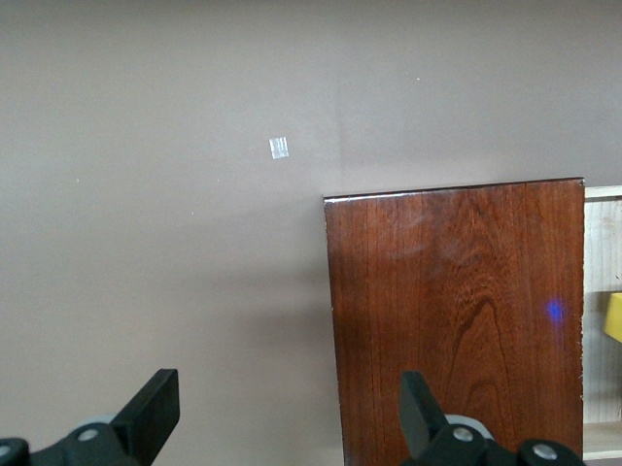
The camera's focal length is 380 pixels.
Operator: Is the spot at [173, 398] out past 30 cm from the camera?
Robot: no
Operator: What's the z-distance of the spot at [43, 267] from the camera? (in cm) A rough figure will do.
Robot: roughly 59 cm
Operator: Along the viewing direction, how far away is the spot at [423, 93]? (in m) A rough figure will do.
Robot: roughly 0.56 m
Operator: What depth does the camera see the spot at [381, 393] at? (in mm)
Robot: roughly 392 mm
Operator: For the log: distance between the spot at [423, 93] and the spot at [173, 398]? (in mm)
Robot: roughly 539 mm
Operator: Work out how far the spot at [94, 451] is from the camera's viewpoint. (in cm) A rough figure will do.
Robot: roughly 10 cm
